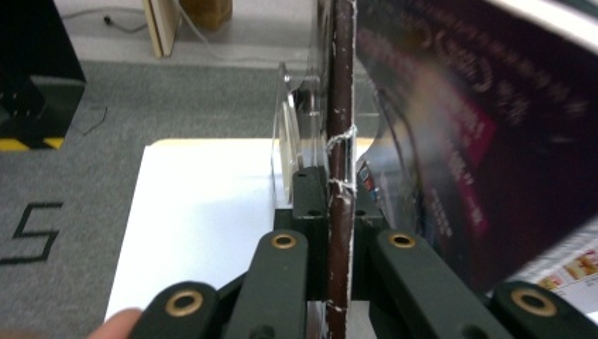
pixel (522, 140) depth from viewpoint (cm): 9
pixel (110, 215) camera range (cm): 98
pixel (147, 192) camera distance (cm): 31
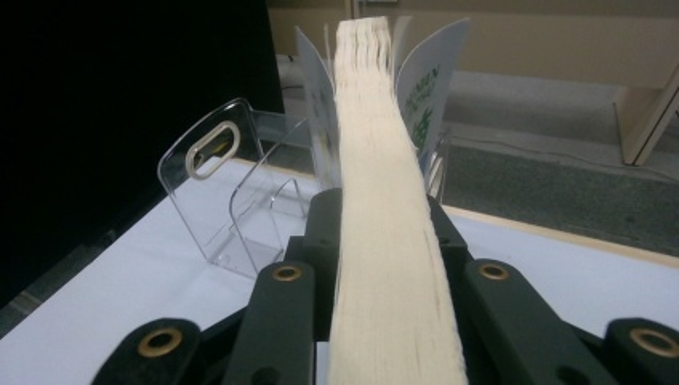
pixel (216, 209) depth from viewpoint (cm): 41
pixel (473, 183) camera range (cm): 143
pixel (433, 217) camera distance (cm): 9
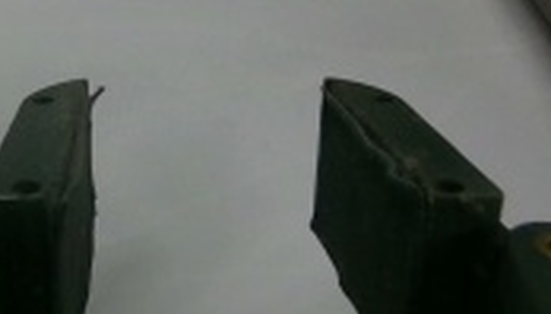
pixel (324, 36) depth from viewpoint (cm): 20
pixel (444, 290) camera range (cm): 8
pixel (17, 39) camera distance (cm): 15
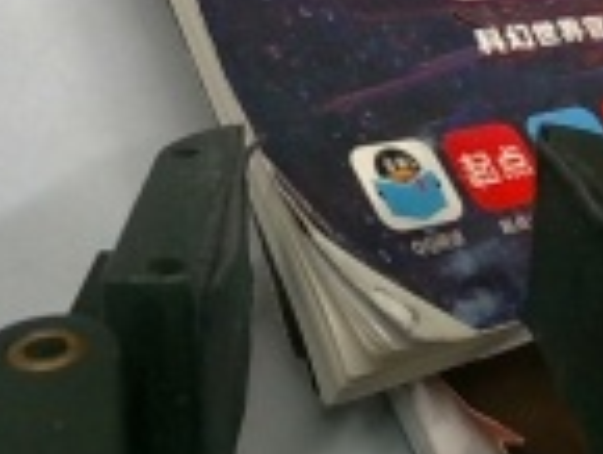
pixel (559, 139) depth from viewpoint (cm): 9
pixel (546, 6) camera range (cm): 14
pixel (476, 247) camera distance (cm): 11
